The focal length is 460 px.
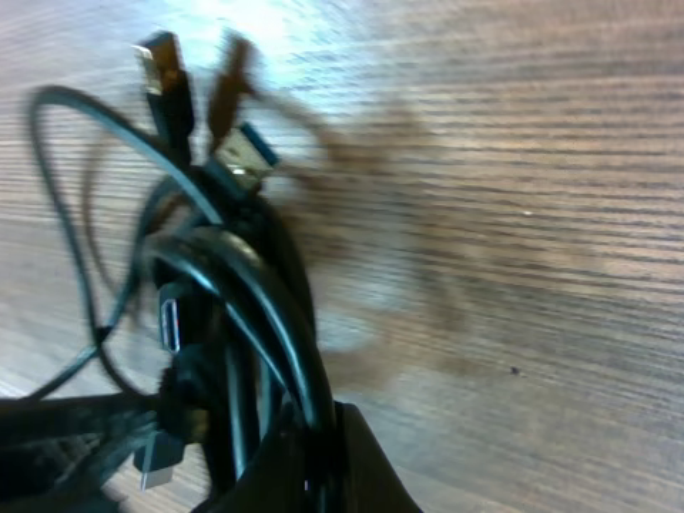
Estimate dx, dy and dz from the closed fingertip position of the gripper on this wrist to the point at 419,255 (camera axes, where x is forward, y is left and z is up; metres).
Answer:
(0.042, -0.027, 0.035)

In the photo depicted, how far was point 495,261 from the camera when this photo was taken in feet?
0.42

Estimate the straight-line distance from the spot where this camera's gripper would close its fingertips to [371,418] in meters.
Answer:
0.08

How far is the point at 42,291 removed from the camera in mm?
247

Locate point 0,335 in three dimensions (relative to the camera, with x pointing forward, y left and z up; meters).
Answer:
(0.295, 0.227, -0.053)

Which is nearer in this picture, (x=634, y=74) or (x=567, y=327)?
(x=634, y=74)

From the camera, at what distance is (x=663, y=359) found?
118mm

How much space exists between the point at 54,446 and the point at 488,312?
6.11 inches

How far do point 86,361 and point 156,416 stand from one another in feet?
0.39

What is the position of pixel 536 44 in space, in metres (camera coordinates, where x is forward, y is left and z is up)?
(0.103, -0.043, 0.047)

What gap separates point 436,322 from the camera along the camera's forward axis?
0.14 m

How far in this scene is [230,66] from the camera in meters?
0.14

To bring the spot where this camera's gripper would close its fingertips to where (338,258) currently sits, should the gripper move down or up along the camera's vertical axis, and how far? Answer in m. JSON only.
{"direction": "up", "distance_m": 0.034}

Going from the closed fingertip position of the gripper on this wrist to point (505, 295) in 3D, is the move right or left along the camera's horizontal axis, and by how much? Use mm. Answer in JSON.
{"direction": "right", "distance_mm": 49}

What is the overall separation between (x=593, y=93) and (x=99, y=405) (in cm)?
17.9

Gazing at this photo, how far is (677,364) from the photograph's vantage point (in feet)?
0.38

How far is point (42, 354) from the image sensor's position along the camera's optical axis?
0.28 meters

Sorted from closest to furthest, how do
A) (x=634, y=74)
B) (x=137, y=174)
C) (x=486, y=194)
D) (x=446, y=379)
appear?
(x=634, y=74) → (x=486, y=194) → (x=446, y=379) → (x=137, y=174)

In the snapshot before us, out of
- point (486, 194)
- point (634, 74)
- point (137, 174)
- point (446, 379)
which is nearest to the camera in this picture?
point (634, 74)

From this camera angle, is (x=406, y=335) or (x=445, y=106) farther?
(x=406, y=335)

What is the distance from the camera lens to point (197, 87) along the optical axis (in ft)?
0.49

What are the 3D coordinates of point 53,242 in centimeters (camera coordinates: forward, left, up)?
(22.4, 14.4, 0.7)

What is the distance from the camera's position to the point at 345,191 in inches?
5.49

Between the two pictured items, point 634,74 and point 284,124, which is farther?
point 284,124

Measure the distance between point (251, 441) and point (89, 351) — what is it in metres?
0.18

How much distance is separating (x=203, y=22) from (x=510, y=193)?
0.340 feet

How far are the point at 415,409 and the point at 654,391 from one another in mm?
70
